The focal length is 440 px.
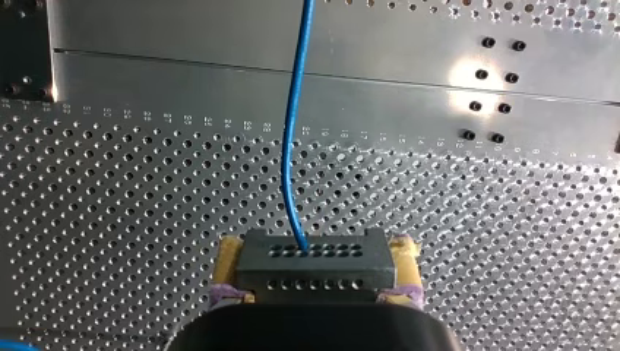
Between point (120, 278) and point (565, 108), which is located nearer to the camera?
point (565, 108)

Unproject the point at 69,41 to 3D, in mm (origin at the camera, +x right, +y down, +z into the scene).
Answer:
(-231, -139, 421)

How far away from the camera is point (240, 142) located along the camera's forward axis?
0.453 m

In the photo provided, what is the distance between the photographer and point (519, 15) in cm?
41.9

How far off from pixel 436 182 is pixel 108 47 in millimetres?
354

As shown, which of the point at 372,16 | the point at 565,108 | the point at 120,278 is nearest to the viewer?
the point at 372,16

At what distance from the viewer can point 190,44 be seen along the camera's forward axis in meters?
0.423

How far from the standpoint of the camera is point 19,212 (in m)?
0.472

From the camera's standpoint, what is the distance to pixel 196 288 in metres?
0.505

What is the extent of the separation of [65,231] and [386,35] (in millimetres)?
396

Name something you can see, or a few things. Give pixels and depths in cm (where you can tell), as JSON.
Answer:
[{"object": "table", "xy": [110, 220], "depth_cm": 47.6}, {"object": "connector", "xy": [315, 269]}]

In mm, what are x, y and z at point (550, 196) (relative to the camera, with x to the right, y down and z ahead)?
(257, 9, 476)

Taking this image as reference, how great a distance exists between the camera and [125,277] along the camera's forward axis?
1.634ft

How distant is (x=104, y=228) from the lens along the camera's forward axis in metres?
0.479

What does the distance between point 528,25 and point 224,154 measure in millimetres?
323

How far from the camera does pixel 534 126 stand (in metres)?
0.452

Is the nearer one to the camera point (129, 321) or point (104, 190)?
point (104, 190)

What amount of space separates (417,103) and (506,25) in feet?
0.353
